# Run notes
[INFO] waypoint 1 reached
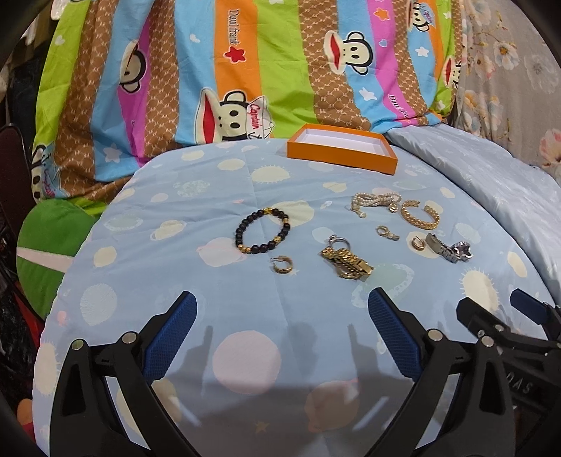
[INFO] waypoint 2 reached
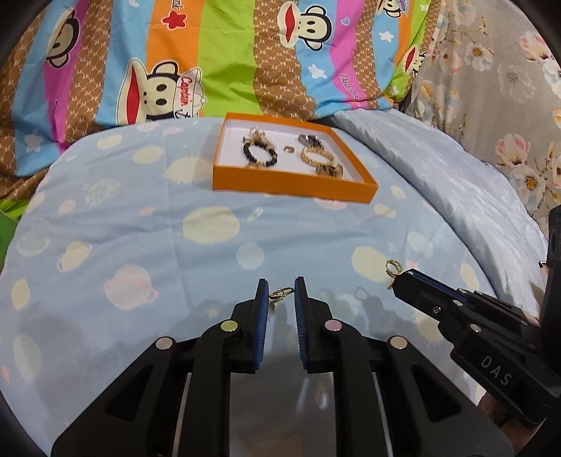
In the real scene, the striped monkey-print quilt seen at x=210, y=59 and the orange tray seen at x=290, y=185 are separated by 17 inches, point to point.
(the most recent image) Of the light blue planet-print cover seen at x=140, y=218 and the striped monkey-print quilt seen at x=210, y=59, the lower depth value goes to the light blue planet-print cover.
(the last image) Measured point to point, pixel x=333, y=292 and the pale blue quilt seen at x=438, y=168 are 18 inches apart.
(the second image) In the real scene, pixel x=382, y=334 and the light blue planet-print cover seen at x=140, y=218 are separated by 10 inches, point to point.
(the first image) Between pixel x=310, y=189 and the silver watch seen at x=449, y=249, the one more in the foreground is the silver watch seen at x=449, y=249.
